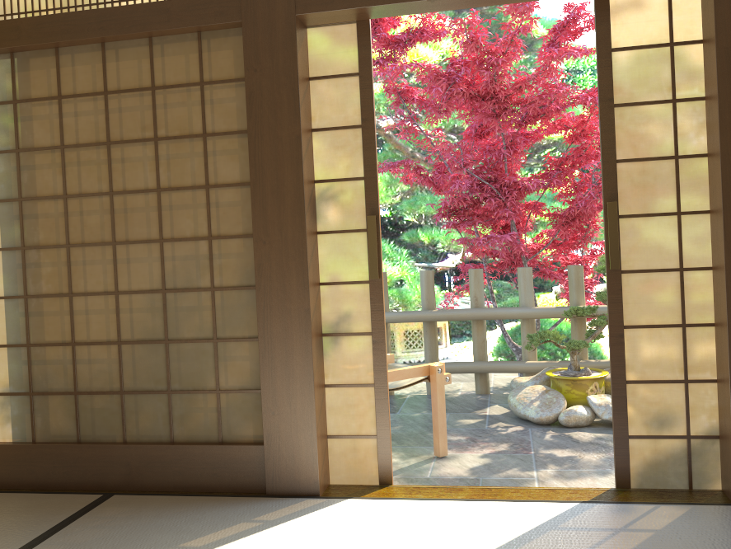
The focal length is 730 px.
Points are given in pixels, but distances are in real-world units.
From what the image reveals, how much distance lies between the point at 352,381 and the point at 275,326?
0.47m

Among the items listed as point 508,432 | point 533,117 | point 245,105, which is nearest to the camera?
point 245,105

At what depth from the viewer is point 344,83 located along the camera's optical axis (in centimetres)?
351

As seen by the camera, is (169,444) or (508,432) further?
(508,432)

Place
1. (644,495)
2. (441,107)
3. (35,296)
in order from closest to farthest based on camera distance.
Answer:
(644,495)
(35,296)
(441,107)

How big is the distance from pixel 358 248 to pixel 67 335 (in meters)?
1.55

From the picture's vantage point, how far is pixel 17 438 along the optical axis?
12.5 ft

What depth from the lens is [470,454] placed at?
4326mm

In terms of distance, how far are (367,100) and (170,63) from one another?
3.24 ft

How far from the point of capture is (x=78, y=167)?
367cm

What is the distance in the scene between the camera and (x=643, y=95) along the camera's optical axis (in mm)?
3254

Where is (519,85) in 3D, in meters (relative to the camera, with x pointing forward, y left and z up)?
(5.65, -1.20, 1.47)

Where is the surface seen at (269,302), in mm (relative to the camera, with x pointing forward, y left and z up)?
(3415, 450, -132)

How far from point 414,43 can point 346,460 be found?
4345 millimetres

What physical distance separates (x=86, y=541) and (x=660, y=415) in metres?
2.53

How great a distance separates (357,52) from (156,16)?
3.19 ft

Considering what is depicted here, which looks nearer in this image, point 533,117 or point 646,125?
point 646,125

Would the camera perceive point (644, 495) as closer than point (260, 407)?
Yes

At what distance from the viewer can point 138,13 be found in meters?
3.48

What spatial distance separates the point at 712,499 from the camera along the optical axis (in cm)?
314

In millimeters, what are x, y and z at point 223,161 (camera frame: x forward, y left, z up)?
(3523, 686, 548)

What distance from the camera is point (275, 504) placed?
3.32 meters

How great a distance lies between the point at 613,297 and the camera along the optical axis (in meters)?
3.31
